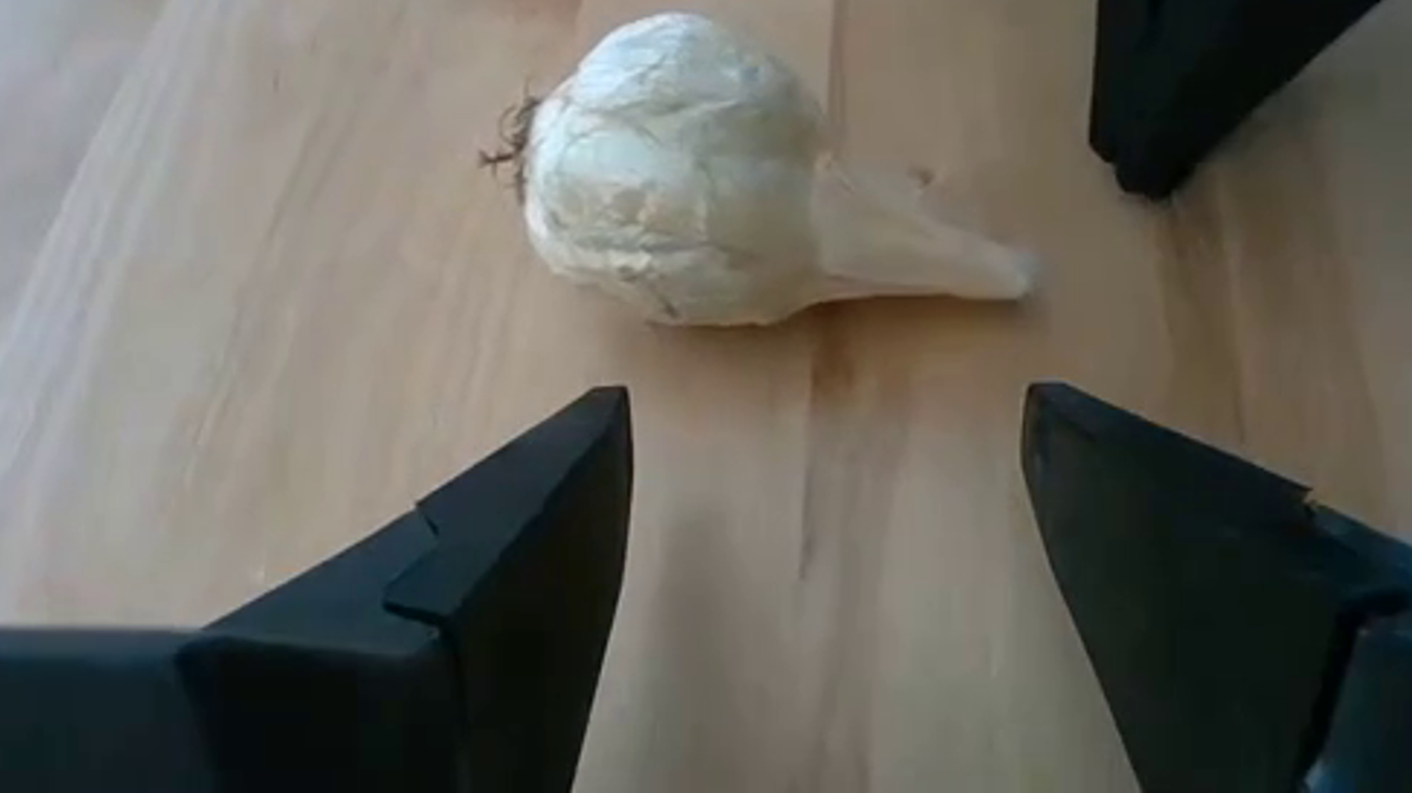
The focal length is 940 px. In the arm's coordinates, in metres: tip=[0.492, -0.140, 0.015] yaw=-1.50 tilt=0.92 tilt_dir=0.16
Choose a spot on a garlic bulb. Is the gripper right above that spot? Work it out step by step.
Garlic bulb: at (701, 210)
Where the gripper would land: (829, 489)
Offset right in the picture: about -0.012 m
Offset up in the picture: about 0.026 m
Picture right, in the arm's axes = (cos(yaw), sin(yaw)) = (cos(-1.50), sin(-1.50)) = (0.071, -0.997)
Picture up, in the arm's axes = (-sin(yaw), cos(yaw)) = (0.997, 0.071)
Move = offset right * picture right + offset up * picture up = -0.012 * (0.071, -0.997) + 0.026 * (0.997, 0.071) = (0.025, 0.014) m
Goal = tip + move = (0.492, -0.140) + (0.025, 0.014) = (0.517, -0.126) m
Distance to move = sqrt(0.025^2 + 0.014^2) = 0.029 m
Lined up (within 0.02 m)? 0.029 >= 0.02, so no
